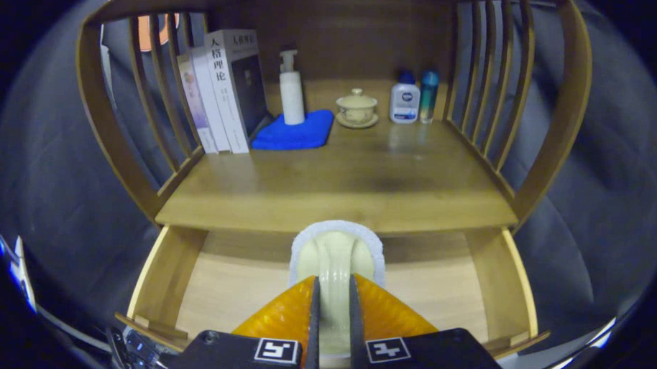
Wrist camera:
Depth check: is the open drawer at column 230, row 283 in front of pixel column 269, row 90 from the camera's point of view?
yes
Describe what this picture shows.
A gripper with orange fingers holds a cream-coloured object over an open wooden drawer, below a shelf with books, bottles, a blue cloth and a small lidded pot.
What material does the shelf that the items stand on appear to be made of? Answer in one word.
Wood
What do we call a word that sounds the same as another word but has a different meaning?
It is called a homophone.
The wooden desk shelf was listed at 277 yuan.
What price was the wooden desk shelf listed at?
It was listed at 277 yuan.
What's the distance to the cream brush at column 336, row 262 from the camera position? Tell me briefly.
It's about 0.14 meters away.
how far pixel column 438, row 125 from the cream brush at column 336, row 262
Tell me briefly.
Estimated: 0.46 meters.
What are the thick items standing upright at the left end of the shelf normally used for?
They are books, which are normally used for reading.
